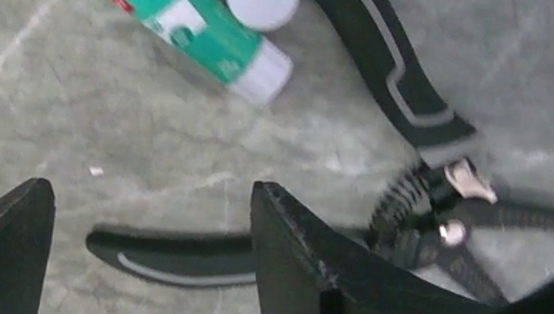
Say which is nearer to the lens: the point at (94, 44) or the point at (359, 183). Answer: The point at (94, 44)
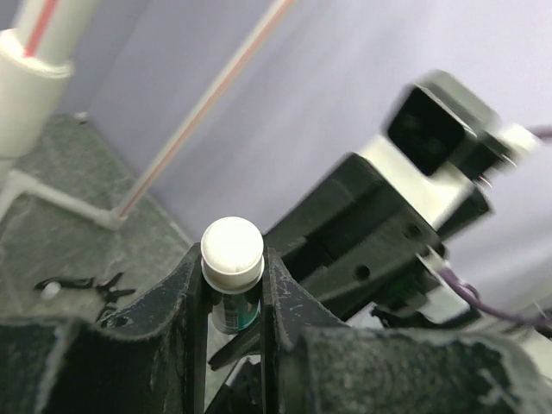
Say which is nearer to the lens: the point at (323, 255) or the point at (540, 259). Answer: The point at (323, 255)
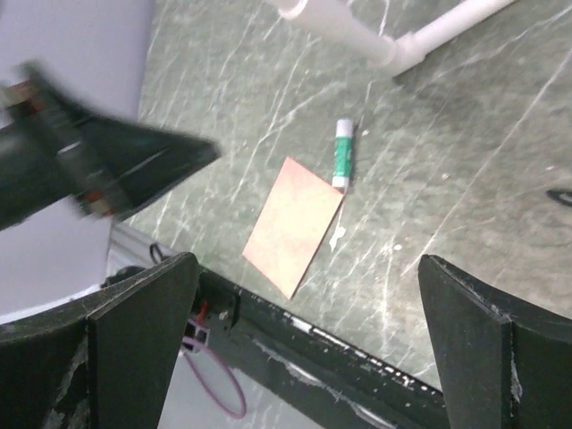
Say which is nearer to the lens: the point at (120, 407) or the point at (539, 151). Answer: The point at (120, 407)
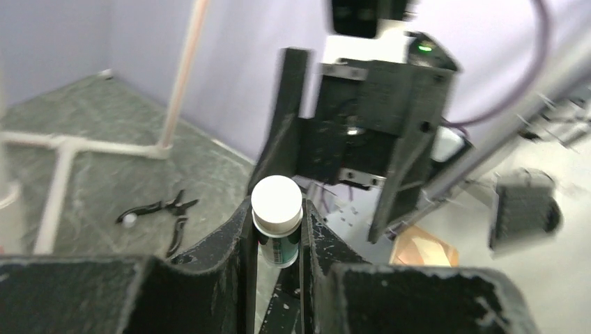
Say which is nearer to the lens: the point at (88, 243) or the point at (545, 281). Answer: The point at (88, 243)
